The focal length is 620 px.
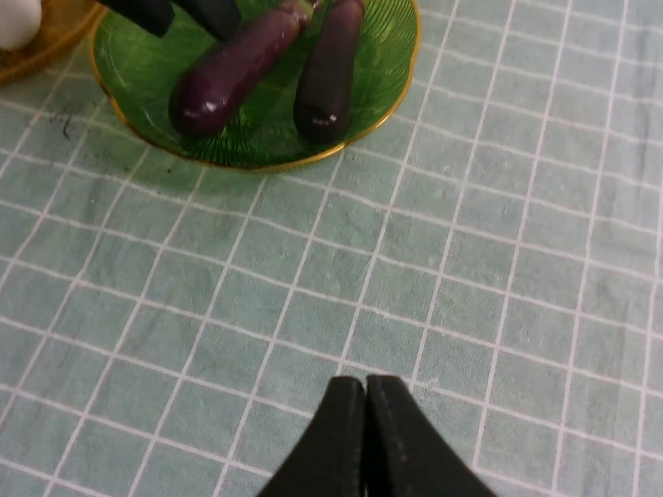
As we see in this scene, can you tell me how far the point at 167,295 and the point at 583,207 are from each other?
0.308 meters

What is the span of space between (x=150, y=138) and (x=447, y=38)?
0.264 meters

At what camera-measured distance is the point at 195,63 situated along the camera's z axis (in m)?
0.473

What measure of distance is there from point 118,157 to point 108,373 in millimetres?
167

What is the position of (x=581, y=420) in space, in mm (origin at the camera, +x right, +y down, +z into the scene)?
(158, 109, 393)

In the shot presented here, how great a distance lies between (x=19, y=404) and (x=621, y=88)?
506 millimetres

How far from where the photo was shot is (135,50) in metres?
0.507

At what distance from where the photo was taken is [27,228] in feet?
1.491

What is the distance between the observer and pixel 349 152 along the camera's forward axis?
1.576ft

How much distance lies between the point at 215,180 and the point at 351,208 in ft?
0.345

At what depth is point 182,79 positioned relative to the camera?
1.522 ft

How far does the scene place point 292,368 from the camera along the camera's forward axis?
0.408m

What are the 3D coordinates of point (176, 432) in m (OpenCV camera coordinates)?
(-0.096, 0.114, 0.390)

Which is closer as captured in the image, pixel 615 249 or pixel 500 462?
pixel 500 462

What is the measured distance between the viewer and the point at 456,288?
434mm

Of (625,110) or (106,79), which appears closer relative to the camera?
(106,79)

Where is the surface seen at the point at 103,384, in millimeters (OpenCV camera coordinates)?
(-145, 87, 404)

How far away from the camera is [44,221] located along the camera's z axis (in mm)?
457

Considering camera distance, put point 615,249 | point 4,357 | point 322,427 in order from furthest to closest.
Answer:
point 615,249, point 4,357, point 322,427

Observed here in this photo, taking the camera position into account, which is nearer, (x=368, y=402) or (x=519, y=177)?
(x=368, y=402)

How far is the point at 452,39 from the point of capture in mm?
538

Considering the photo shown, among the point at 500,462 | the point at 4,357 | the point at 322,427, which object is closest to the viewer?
the point at 322,427

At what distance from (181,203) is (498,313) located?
24.0 cm
